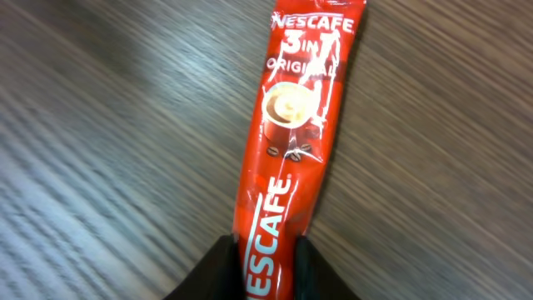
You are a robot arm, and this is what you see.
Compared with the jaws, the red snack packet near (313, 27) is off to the right.
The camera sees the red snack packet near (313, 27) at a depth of 4 inches.
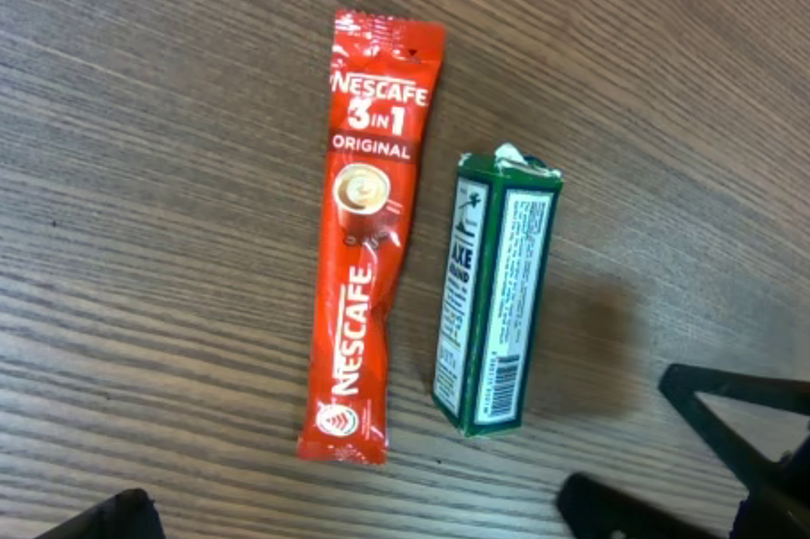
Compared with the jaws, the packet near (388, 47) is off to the left.
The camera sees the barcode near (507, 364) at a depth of 8 inches.
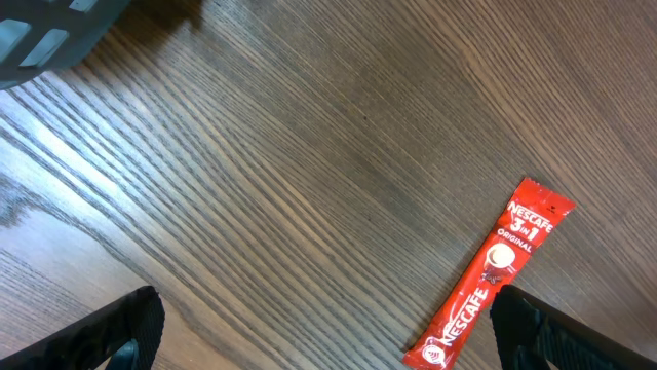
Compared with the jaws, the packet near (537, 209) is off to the right.
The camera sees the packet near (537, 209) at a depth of 9 inches.
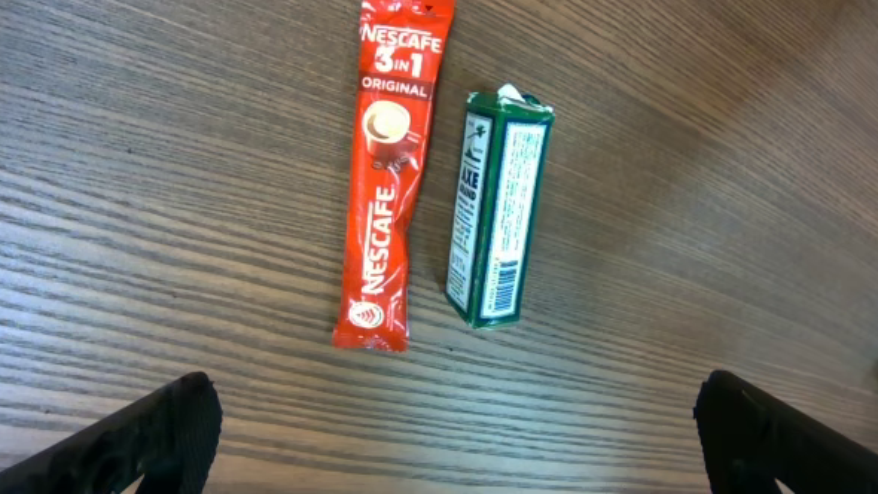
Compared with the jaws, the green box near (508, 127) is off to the right.
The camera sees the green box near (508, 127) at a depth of 7 inches.
